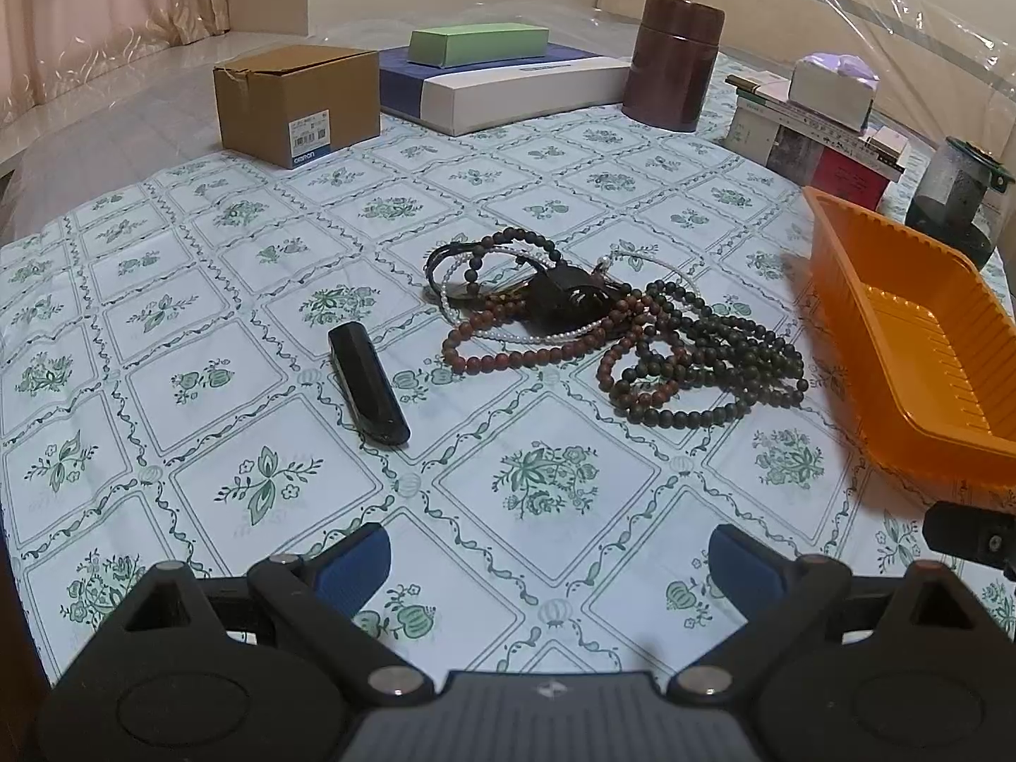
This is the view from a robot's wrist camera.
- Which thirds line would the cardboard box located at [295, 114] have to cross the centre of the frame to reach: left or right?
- right
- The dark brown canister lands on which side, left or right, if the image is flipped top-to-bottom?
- right
